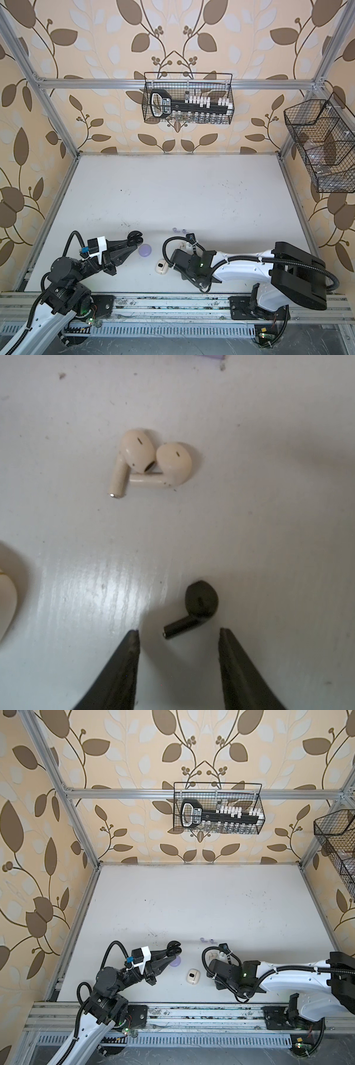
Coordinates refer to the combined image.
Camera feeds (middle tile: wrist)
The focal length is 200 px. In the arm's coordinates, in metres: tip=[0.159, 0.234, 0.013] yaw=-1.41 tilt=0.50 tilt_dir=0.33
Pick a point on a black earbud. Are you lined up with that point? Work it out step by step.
Black earbud: at (201, 601)
Going straight down, the gripper lands at: (177, 639)
Gap right in the image ≈ 0.011 m
Gap up in the image ≈ 0.019 m
Image right, in the arm's axes = (cos(yaw), sin(yaw)) = (cos(-1.41), sin(-1.41)) = (0.160, -0.987)
Image up, in the arm's axes = (-sin(yaw), cos(yaw)) = (0.987, 0.160)
Move = gap right * image right + gap up * image up = 0.011 * (0.160, -0.987) + 0.019 * (0.987, 0.160) = (0.021, -0.008) m
Goal = tip + move = (0.159, 0.234) + (0.021, -0.008) = (0.180, 0.226) m
Distance to move = sqrt(0.021^2 + (-0.008)^2) = 0.022 m
Lined up (within 0.02 m)? 0.022 >= 0.02, so no
